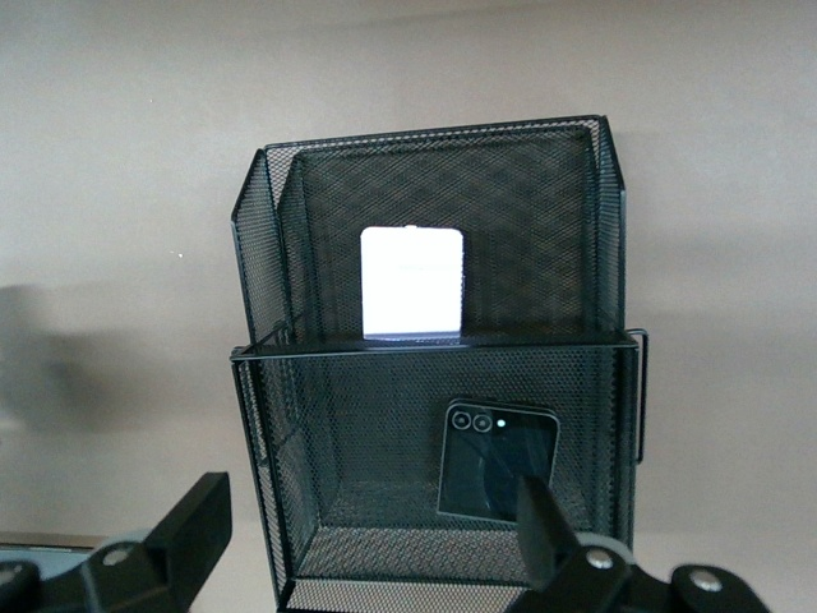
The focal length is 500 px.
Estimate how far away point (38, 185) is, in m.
0.472
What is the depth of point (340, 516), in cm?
45.1
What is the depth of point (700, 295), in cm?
41.1
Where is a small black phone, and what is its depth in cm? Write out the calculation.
Pixel: (498, 443)
Opposite edges: (442, 454), (552, 467)
Size in pixels = sqrt((552 - 442)^2 + (467 - 454)^2) = 111 px
True size: about 7.1 cm
Distance from the camera = focal length * true size / size in pixels = 500 * 7.1 / 111 = 32.0 cm
